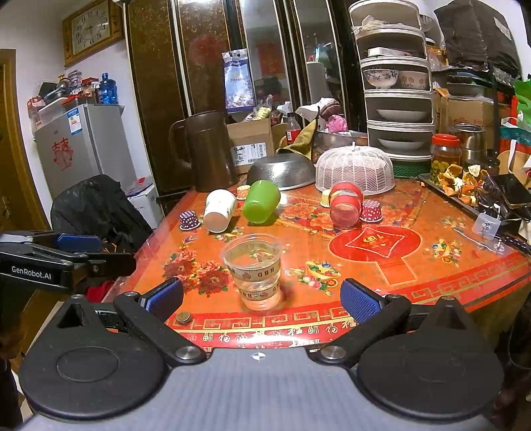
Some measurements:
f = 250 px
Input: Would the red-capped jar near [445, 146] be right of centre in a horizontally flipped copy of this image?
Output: no
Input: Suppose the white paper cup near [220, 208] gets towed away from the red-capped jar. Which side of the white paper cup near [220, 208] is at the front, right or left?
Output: left
